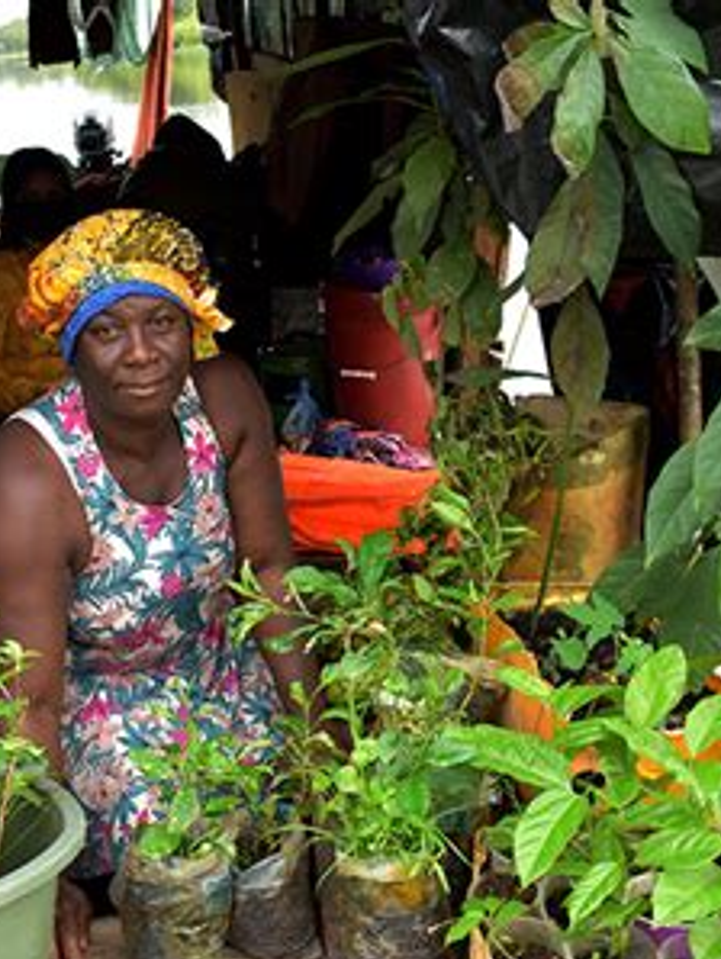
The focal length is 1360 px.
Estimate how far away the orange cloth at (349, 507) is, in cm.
311.3
